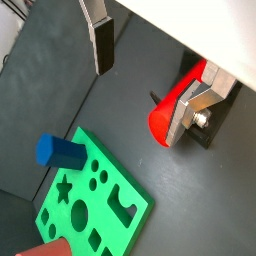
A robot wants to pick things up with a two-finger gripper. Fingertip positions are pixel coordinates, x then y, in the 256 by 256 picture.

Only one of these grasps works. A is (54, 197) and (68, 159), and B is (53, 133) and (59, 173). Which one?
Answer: B

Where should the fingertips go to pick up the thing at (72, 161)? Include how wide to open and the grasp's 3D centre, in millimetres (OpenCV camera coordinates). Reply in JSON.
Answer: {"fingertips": [[52, 173], [60, 131]], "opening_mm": 67, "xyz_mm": [-142, 36, 325]}

